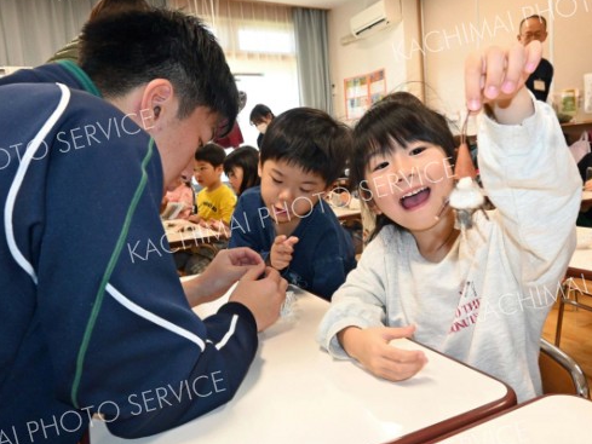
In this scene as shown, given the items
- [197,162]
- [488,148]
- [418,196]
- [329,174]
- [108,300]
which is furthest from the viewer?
[197,162]

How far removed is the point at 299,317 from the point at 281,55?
6.19m

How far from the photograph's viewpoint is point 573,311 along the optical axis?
2801 millimetres

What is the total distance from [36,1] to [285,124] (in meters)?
5.21

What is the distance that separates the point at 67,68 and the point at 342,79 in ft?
21.5

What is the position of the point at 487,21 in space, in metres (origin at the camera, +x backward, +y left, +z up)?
(-5.07, -2.13, 2.24)

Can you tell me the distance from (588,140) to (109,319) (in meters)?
4.80

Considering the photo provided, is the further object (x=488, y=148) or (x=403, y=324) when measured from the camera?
(x=403, y=324)

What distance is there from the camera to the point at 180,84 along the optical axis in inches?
33.8

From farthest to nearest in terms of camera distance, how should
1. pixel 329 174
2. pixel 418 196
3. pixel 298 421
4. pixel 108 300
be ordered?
pixel 329 174, pixel 418 196, pixel 298 421, pixel 108 300

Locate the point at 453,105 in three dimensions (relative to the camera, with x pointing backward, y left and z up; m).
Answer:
(-5.53, -1.91, 1.41)

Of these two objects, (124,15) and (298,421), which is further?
(124,15)

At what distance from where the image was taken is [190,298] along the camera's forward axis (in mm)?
1157

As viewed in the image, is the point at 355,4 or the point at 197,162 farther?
the point at 355,4

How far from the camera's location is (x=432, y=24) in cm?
581

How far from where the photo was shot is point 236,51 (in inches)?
247

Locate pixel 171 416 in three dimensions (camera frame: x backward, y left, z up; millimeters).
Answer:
(-606, 166, -259)

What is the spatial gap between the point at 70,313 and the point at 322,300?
770 millimetres

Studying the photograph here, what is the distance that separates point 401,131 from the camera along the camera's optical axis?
107 cm

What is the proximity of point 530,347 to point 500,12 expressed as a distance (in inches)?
196

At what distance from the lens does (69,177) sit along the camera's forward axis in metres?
0.52

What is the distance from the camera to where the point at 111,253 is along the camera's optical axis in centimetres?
51

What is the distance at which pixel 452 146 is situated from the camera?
3.69ft
